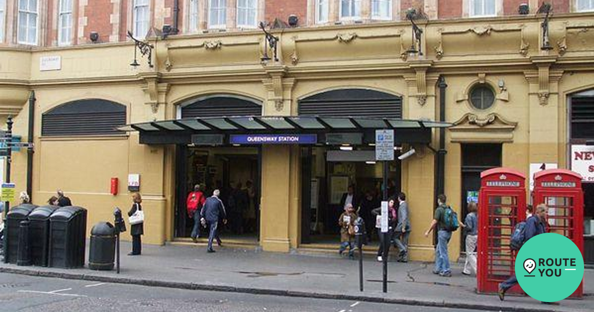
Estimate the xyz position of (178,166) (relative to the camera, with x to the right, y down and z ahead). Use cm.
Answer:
(-352, 30, 2017)

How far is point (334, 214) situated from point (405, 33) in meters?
6.35

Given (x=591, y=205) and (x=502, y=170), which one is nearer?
(x=502, y=170)

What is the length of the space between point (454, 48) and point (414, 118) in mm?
2025

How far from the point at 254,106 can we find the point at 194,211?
3.45m

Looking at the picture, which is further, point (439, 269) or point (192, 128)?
point (192, 128)

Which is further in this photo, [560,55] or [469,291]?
[560,55]

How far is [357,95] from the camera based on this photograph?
18266 mm

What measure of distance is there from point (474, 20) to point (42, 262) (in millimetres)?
11796

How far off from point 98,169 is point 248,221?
5042 mm

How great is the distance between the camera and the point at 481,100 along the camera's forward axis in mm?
17328

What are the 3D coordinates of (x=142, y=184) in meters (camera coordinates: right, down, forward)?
(-4.58, 0.86, 20.09)

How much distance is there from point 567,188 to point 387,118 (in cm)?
536

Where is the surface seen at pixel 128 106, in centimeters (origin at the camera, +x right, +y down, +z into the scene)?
(-507, -149, 2047)

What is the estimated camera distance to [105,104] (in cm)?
2086

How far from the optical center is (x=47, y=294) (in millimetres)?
11844

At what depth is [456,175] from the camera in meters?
17.2

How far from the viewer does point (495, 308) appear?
37.0 ft

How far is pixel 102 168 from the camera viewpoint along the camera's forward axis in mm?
20719

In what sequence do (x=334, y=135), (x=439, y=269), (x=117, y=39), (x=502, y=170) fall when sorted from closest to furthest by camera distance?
(x=502, y=170) → (x=439, y=269) → (x=334, y=135) → (x=117, y=39)

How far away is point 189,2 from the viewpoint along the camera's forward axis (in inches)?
797

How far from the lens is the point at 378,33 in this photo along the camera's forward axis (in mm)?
17734

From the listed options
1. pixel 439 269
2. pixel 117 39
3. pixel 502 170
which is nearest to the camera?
pixel 502 170
